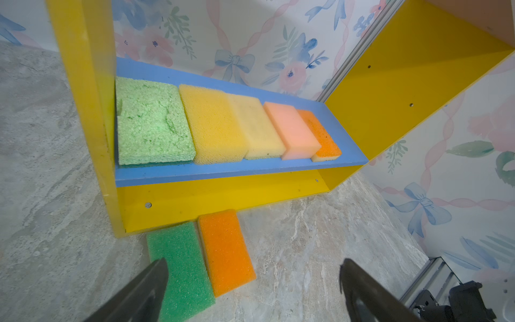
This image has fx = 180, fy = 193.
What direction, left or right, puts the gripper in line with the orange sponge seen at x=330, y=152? right
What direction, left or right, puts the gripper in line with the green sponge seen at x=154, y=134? left
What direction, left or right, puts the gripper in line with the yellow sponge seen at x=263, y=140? right
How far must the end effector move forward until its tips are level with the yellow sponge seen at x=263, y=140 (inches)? 7.4
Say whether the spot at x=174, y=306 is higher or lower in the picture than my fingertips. lower
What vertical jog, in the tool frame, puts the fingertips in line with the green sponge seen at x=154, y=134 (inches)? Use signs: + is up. 1.2
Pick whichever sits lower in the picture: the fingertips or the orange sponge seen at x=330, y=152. the fingertips
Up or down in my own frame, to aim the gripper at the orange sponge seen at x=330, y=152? down
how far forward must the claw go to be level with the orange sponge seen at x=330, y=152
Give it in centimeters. 24.2
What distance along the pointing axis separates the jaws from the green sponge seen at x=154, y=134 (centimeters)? 12.3
